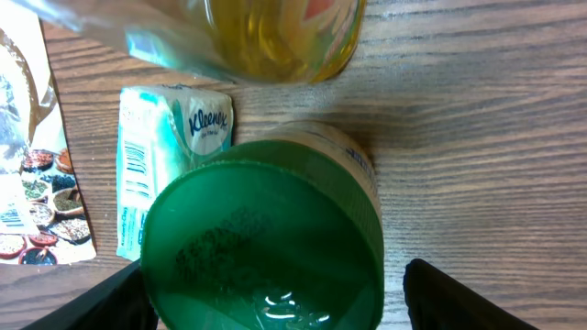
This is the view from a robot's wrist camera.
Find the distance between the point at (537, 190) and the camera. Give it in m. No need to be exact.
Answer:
Around 0.13 m.
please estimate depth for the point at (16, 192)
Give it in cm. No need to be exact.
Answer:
Looks like 18 cm.
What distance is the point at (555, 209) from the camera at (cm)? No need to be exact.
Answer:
The camera is 13 cm from the point at (555, 209).
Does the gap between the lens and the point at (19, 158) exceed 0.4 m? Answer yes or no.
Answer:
No.
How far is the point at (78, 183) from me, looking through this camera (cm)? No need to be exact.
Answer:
Its depth is about 19 cm.
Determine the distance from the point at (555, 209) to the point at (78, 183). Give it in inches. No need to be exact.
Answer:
Around 10 in, point to point.
